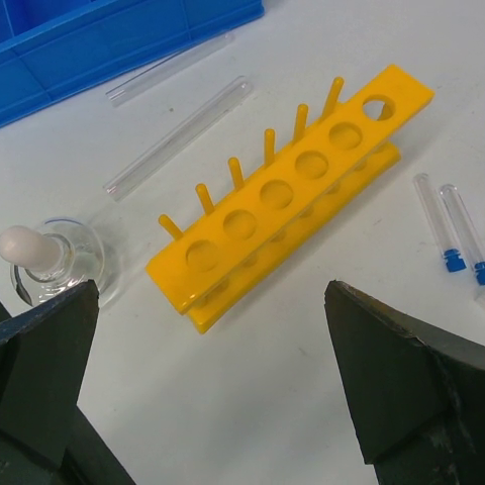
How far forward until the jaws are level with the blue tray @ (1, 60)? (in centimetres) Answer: about 27.7 centimetres
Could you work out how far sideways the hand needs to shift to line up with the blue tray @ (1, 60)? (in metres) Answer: left by 0.194 metres
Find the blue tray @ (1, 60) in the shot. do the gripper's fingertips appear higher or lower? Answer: lower
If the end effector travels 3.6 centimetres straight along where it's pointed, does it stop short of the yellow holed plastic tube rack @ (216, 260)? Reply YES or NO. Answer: YES
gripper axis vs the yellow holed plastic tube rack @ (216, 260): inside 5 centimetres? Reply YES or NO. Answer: NO
